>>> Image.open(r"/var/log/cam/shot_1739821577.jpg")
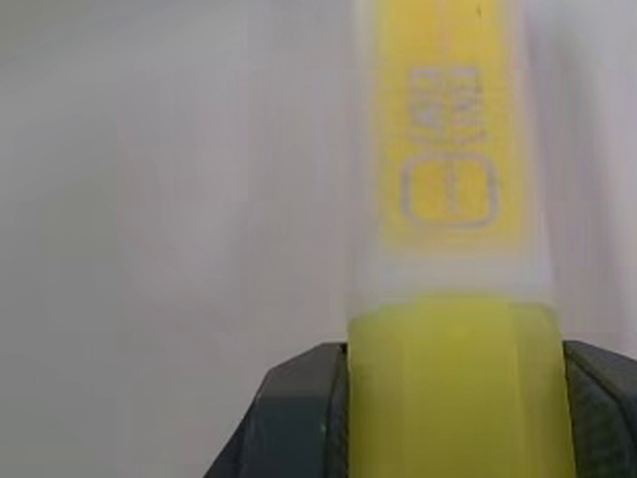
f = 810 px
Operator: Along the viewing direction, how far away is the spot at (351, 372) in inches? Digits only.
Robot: 3.5
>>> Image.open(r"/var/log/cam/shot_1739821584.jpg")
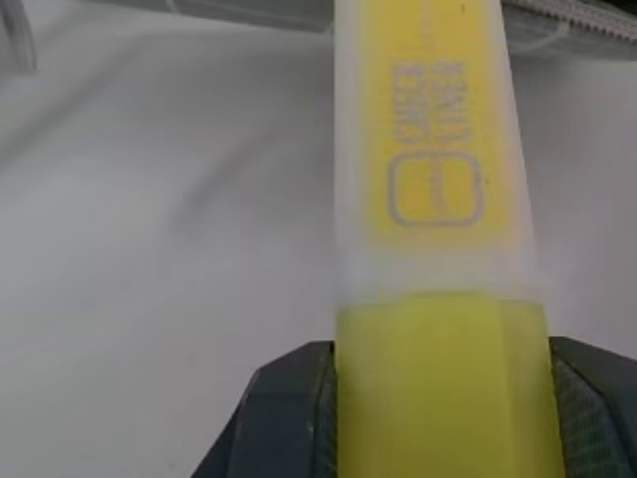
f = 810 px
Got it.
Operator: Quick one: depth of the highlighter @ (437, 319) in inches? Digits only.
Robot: 3.4
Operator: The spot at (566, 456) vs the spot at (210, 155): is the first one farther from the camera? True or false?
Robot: false
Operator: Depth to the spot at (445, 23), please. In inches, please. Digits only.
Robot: 4.7
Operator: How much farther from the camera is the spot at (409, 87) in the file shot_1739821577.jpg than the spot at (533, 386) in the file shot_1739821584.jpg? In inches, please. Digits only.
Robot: 0.9
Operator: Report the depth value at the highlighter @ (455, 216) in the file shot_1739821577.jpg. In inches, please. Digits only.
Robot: 3.7
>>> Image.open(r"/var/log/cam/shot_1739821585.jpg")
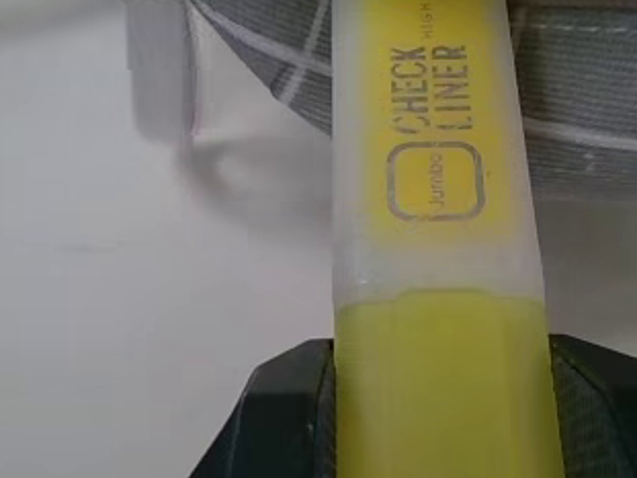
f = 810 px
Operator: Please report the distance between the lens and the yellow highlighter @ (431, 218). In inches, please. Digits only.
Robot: 3.7
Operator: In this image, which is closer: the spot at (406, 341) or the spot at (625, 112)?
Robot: spot at (406, 341)
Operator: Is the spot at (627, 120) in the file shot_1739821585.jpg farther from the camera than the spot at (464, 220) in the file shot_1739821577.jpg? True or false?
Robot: true
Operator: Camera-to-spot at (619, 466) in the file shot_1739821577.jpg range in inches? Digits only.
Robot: 2.7
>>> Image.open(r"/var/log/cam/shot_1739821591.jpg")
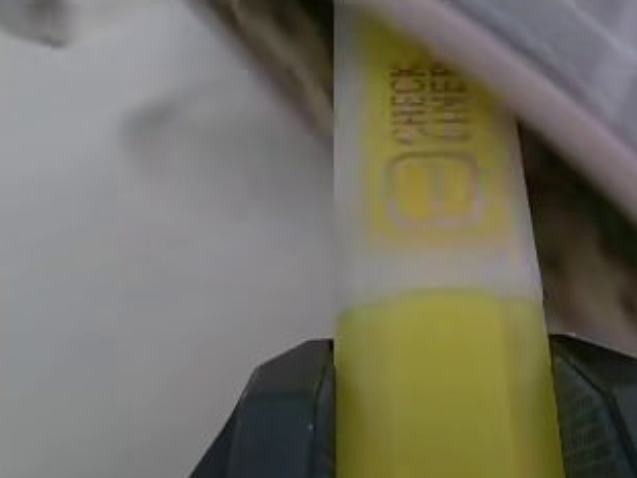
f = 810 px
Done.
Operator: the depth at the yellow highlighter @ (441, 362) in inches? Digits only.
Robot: 3.4
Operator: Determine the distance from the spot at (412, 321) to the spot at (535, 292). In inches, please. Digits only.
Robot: 0.6
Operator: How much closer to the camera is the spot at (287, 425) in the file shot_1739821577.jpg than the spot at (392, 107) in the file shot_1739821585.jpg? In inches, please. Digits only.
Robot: 1.2
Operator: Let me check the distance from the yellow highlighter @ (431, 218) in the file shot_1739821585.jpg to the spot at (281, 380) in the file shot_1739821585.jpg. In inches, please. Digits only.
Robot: 1.0
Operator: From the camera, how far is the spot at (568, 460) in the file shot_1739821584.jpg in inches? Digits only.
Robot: 3.1
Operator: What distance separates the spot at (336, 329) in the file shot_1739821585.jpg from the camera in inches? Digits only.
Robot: 3.6
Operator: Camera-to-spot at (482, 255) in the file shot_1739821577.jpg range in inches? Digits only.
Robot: 3.6
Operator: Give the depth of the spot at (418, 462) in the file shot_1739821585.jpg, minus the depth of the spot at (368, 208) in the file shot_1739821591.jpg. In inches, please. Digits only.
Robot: -0.8
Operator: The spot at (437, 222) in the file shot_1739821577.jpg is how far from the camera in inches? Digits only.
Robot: 3.7
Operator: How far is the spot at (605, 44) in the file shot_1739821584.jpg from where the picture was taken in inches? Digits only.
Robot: 6.4
